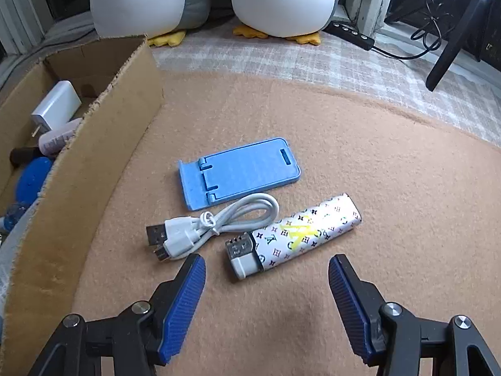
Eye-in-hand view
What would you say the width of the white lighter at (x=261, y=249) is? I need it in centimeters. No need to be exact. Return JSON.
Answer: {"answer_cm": 2}
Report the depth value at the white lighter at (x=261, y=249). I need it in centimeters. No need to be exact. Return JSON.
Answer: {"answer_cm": 14}
